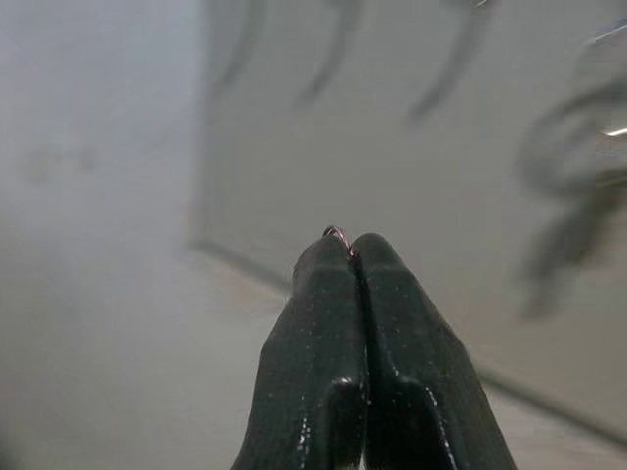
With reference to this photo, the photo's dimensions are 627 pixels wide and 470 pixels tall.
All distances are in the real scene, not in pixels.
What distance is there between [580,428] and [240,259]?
208 millimetres

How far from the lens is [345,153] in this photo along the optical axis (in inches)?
8.29

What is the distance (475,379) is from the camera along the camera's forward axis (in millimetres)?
63

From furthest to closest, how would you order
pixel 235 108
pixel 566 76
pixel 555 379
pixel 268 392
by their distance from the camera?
1. pixel 235 108
2. pixel 555 379
3. pixel 566 76
4. pixel 268 392

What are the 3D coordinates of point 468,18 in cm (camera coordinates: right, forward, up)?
(6.5, 16.5, 8.9)

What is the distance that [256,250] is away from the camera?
265 mm

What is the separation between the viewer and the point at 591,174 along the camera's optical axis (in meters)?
0.151

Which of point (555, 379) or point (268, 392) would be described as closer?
point (268, 392)

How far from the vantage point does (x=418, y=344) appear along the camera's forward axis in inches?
2.42

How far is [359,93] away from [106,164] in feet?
0.808

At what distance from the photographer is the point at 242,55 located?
0.237 m

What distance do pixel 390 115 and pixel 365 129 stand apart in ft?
0.048

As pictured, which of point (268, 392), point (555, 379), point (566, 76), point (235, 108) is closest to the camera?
point (268, 392)

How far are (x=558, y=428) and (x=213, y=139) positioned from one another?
0.821 ft

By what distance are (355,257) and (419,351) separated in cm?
3.0

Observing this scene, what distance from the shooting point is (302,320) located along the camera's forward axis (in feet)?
0.216

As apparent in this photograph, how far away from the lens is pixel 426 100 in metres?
0.182

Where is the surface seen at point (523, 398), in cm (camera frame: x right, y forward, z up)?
(10.0, 18.8, -8.0)

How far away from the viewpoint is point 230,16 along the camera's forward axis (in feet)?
0.776

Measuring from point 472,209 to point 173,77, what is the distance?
21.6 centimetres

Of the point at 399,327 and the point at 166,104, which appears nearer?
the point at 399,327

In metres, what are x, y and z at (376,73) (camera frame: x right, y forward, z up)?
(0.031, 0.193, 0.076)
